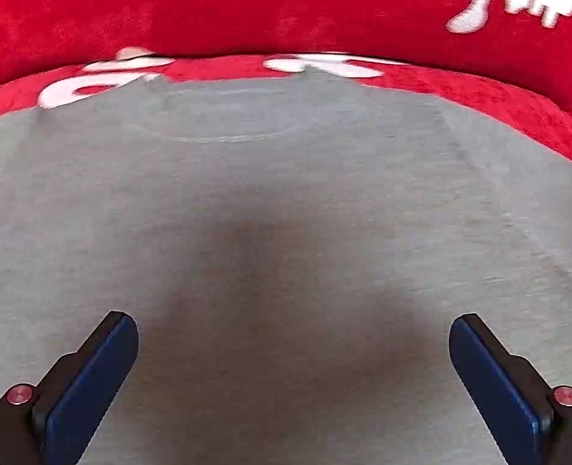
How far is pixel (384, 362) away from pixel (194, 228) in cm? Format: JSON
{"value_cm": 11.2}
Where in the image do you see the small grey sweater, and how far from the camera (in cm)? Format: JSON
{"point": [263, 230], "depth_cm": 18.9}
